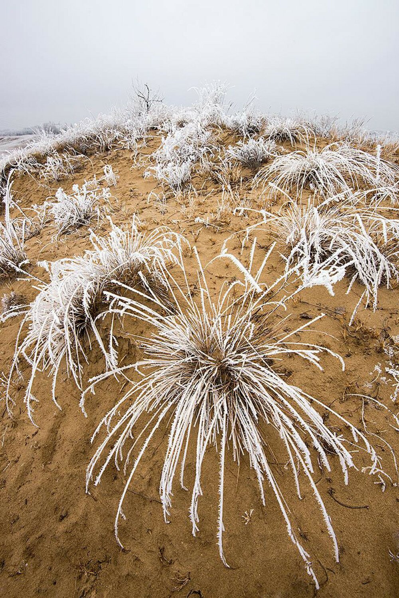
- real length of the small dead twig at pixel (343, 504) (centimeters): 9
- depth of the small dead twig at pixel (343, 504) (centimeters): 66
